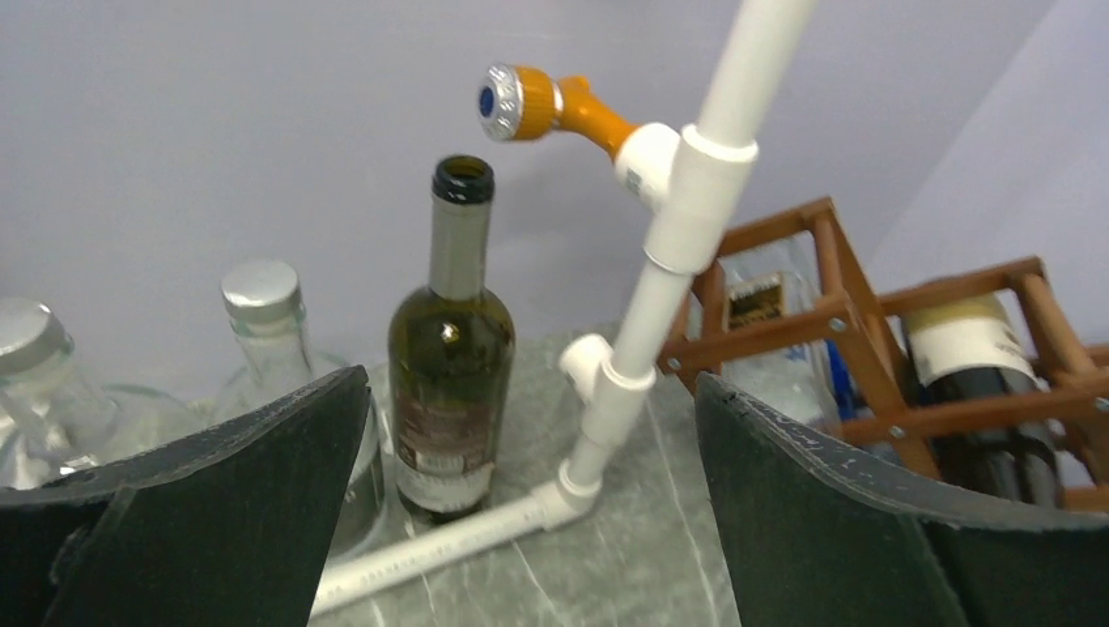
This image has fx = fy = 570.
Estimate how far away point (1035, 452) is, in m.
0.362
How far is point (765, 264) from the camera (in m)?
0.466
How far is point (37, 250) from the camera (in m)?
0.360
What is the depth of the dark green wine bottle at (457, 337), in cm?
32.4
